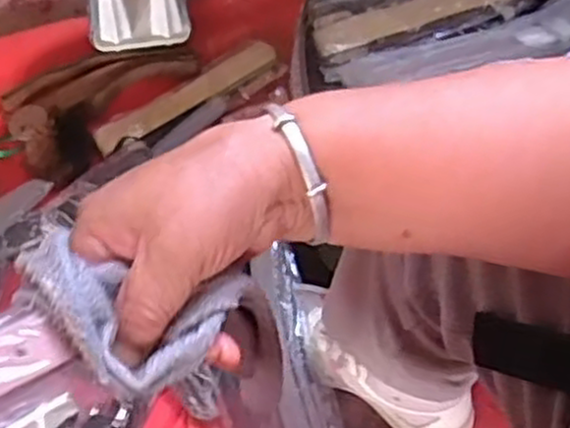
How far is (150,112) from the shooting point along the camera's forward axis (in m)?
0.938

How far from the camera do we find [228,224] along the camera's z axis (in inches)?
11.97

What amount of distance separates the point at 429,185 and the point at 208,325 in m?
0.111

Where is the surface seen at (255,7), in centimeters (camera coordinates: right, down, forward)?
(-4.3, -28.8, 107.4)

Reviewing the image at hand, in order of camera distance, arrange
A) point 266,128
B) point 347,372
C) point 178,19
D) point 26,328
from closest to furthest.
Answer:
1. point 26,328
2. point 266,128
3. point 347,372
4. point 178,19

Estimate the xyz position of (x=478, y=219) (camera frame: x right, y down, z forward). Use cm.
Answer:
(8.3, 0.3, 34.2)

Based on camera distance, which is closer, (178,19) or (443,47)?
(443,47)

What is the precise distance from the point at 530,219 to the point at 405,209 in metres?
0.054

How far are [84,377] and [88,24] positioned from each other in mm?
759

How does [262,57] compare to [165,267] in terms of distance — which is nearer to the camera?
[165,267]

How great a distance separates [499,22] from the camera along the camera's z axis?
861 millimetres

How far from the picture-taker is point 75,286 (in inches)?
11.26

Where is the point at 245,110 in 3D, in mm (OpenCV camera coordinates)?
(-50, -127, 950)

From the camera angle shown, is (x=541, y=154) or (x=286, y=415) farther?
(x=286, y=415)

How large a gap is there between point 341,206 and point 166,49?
690 millimetres

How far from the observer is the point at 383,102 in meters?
0.334

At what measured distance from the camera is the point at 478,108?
13.16 inches

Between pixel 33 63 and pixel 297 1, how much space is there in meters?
0.376

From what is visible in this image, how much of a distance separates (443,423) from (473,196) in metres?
0.479

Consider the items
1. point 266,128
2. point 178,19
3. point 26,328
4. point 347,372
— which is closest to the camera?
point 26,328

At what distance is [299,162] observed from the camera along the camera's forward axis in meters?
0.318

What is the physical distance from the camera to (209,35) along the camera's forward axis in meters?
1.002

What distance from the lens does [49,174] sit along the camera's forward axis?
91.1 centimetres
